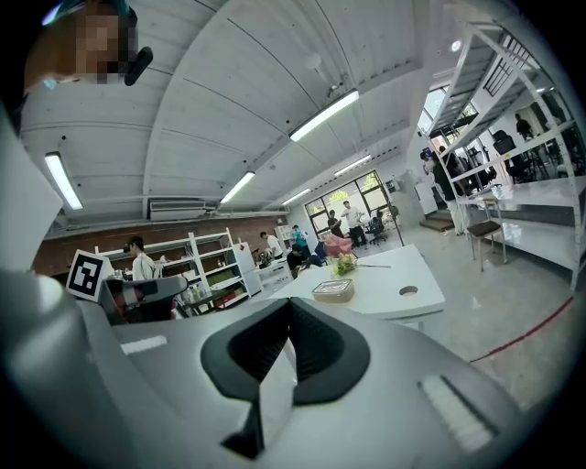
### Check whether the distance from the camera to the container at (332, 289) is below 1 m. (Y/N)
Y

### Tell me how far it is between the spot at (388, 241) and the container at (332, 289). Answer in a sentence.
A string stretched from the spot at (388, 241) to the container at (332, 289) would measure 4.05 m.

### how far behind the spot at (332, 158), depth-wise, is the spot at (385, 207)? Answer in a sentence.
The depth offset of the spot at (385, 207) relative to the spot at (332, 158) is 0.68 m.

